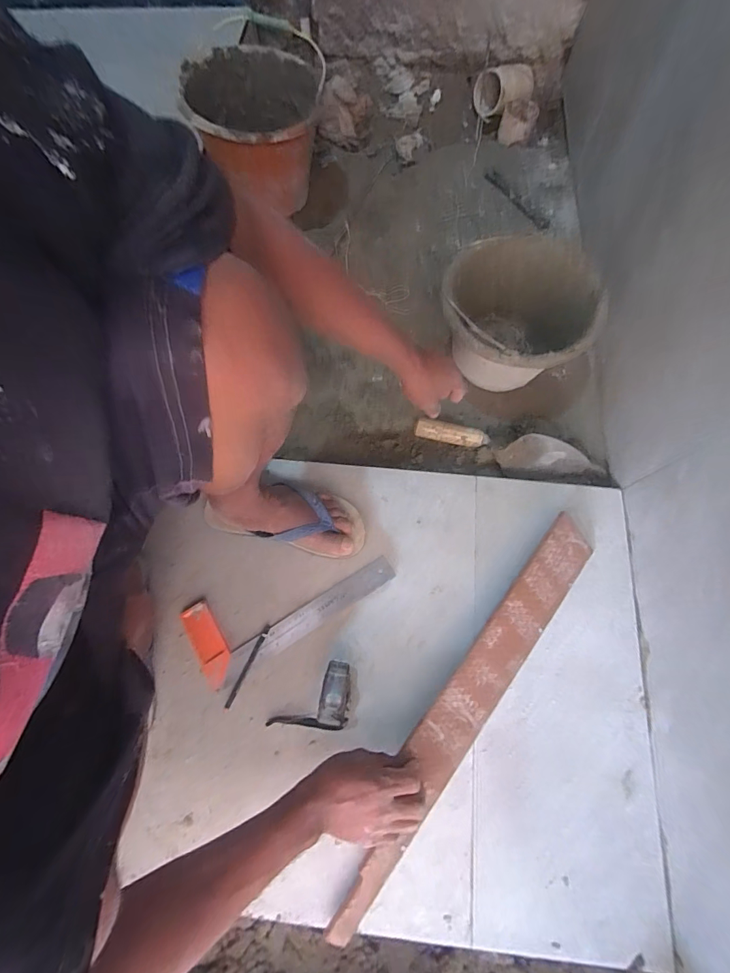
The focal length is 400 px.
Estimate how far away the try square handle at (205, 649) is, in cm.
58.0
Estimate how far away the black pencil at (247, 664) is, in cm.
57.1
